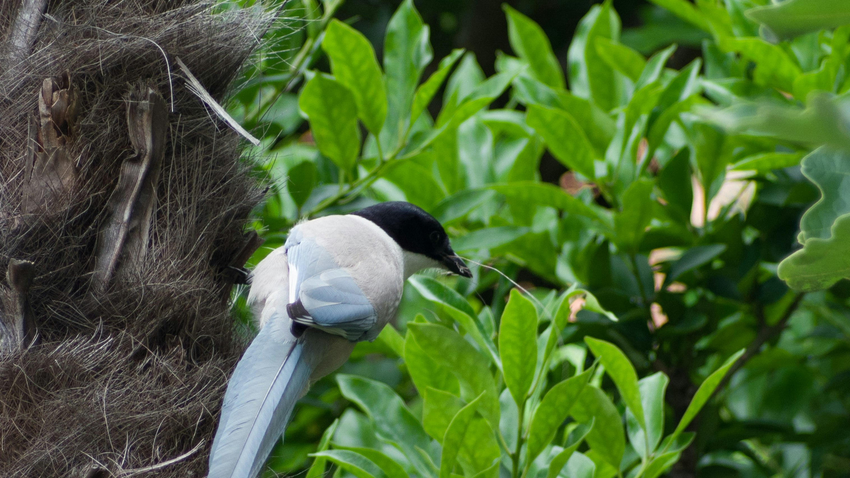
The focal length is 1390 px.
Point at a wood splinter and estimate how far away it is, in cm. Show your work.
Pixel: (132, 189)
Edge pixels: (105, 290), (154, 89)
Apparent span = sqrt((154 - 105)^2 + (290 - 89)^2) = 207 px
Real span: about 13.9 cm
Depth = focal length * real span / apparent span = 1390 * 13.9 / 207 = 93.3 cm
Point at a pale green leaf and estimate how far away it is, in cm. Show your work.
Pixel: (357, 71)
Edge pixels: (333, 20), (381, 130)
Apparent span = sqrt((381 - 333)^2 + (130 - 20)^2) = 120 px
Real span: about 10.9 cm
Depth = focal length * real span / apparent span = 1390 * 10.9 / 120 = 126.3 cm
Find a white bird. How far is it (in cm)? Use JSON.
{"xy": [314, 329], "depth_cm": 100.6}
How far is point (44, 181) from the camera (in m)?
0.921
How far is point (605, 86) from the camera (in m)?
1.450
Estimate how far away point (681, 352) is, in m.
1.439
